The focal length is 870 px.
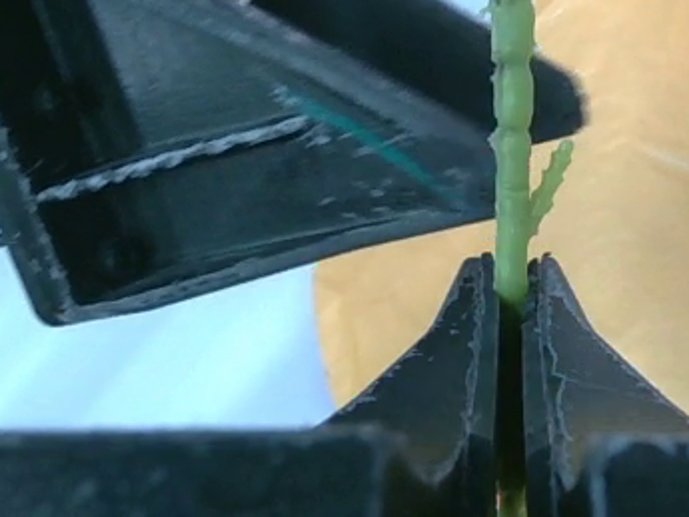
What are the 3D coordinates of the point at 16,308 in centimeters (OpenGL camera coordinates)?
(-19.1, -2.8, -57.2)

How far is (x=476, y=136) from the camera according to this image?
5.54 inches

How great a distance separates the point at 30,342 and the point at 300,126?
443 mm

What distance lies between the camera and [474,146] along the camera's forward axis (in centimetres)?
13.9

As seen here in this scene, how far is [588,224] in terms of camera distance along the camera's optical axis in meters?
0.390

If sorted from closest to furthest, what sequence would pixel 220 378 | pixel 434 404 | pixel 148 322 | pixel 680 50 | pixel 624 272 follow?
pixel 434 404, pixel 624 272, pixel 680 50, pixel 220 378, pixel 148 322

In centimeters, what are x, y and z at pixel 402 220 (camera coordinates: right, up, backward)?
(1.0, 0.6, -14.8)

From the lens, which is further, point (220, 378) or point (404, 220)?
point (220, 378)

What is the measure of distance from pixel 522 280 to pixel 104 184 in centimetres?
7.9

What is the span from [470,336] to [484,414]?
0.021 m

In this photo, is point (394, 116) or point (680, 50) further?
point (680, 50)

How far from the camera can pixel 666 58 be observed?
405mm

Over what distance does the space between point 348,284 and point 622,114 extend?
6.26 inches

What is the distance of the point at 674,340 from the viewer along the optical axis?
353mm

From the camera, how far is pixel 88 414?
505 mm

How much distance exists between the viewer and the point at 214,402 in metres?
0.469

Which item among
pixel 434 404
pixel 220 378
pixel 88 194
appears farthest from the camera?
pixel 220 378

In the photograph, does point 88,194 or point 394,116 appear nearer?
point 394,116

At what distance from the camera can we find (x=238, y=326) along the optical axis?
482mm

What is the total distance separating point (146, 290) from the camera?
0.539ft

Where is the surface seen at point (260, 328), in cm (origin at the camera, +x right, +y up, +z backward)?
(-4.1, -3.6, -47.4)

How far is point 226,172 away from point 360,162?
0.085ft

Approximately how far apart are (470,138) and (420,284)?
0.940ft
